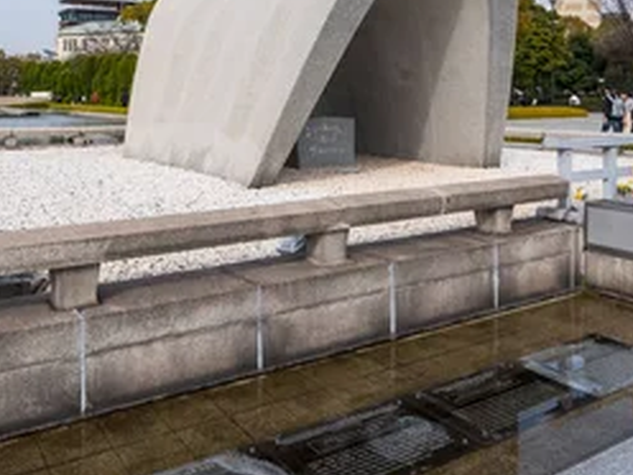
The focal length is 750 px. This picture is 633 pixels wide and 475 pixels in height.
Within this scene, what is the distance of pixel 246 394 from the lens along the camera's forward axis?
15.0ft

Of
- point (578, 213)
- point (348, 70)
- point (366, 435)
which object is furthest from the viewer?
point (348, 70)

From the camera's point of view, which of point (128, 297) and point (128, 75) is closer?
point (128, 297)

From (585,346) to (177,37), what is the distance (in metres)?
12.7

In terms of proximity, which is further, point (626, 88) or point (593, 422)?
point (626, 88)

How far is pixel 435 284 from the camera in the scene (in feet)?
18.8

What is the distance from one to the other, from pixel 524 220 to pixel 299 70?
13.9 feet

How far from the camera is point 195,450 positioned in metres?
3.86

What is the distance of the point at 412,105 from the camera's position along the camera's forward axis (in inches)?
553

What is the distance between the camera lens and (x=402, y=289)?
554cm

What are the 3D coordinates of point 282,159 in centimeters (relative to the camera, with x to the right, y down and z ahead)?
(-52, -117, 1107)

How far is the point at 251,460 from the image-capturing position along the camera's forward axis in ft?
12.3

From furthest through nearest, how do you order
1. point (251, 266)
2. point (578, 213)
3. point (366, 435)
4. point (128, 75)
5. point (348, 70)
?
1. point (128, 75)
2. point (348, 70)
3. point (578, 213)
4. point (251, 266)
5. point (366, 435)

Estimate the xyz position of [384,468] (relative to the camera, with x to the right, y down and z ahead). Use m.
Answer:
(0.32, 1.09, 3.66)

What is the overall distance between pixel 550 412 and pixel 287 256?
2198mm

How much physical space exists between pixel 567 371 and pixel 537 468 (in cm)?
136

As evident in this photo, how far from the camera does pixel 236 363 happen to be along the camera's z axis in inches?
188

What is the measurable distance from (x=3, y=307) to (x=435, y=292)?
306cm

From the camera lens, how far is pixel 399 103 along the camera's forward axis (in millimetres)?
14383

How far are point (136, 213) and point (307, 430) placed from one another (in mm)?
5665

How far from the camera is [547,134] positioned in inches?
702

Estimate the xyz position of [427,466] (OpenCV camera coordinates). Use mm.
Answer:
(524, 1080, 3681)
